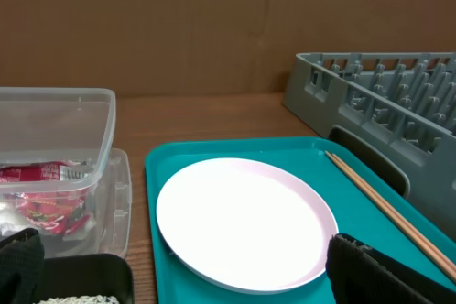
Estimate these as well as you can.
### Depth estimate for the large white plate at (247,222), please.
320 mm

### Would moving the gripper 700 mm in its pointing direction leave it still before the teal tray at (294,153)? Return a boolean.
False

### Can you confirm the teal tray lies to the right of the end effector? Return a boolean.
True

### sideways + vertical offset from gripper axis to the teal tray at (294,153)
Right 163 mm / down 145 mm

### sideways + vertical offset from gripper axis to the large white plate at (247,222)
Right 65 mm / down 149 mm

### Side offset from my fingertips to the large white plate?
Right 65 mm

